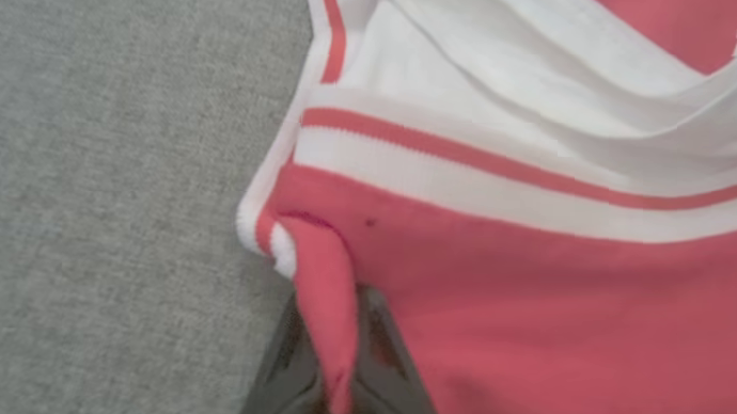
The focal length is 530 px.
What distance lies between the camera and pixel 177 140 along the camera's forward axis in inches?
4.35

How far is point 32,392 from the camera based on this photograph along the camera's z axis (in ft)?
0.270

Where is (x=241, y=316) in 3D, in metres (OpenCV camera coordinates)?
(-0.024, 0.020, 0.096)

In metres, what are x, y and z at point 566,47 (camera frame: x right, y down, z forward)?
(0.048, -0.039, 0.130)

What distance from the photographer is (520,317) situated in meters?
0.107

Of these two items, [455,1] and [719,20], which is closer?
[455,1]

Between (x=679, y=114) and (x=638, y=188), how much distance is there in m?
0.019

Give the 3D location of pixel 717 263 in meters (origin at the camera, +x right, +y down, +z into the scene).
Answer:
(0.078, 0.013, 0.120)

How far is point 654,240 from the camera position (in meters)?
0.116

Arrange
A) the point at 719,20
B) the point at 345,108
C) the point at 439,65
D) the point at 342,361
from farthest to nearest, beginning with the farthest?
the point at 719,20, the point at 439,65, the point at 345,108, the point at 342,361

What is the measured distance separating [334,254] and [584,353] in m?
0.055

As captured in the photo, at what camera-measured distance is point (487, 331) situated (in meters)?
0.104

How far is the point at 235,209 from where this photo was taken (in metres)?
0.106

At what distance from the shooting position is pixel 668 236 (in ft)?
0.388

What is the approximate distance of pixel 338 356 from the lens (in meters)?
0.081

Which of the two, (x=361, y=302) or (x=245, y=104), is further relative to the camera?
(x=245, y=104)

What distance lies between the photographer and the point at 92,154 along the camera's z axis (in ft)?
0.342

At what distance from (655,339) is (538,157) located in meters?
0.045

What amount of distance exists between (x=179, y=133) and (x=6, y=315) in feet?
0.159

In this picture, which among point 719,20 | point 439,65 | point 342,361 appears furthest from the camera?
point 719,20

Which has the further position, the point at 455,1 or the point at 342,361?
the point at 455,1

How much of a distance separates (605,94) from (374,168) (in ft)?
0.214

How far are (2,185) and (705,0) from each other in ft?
0.712
